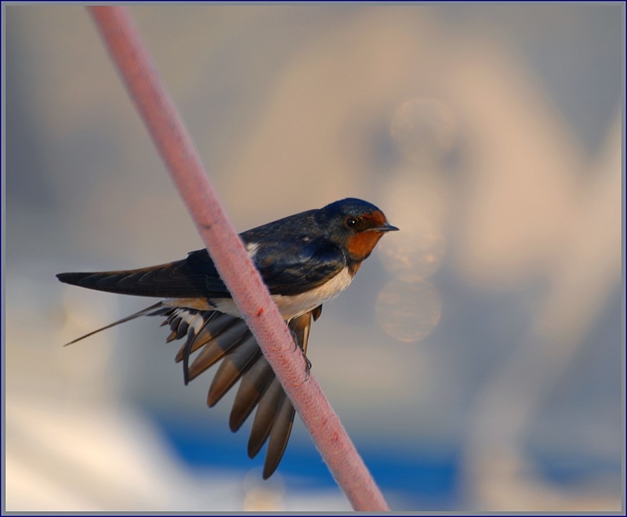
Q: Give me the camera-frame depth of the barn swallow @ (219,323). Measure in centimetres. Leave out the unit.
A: 53.7
